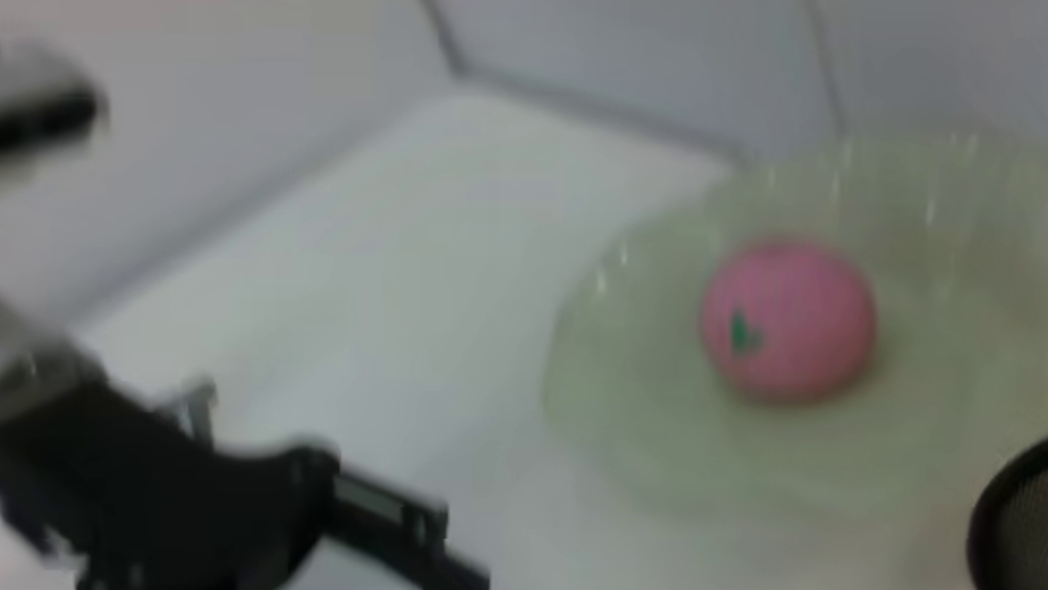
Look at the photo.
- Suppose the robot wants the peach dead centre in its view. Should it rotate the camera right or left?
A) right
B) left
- A
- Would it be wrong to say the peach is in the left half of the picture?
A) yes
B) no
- A
